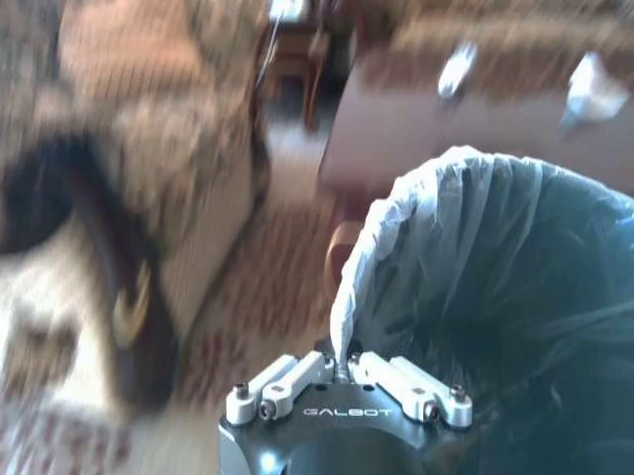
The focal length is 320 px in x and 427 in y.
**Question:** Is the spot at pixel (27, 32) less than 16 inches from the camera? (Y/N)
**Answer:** N

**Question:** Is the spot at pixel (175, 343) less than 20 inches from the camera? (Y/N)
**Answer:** N

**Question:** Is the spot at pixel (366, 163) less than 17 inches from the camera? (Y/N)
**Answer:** N

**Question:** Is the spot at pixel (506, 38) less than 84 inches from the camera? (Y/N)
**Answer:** Y

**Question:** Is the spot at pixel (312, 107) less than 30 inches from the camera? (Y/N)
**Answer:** N

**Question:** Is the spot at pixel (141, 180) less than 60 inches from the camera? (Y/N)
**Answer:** Y

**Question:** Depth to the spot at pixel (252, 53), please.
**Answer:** About 45.3 inches

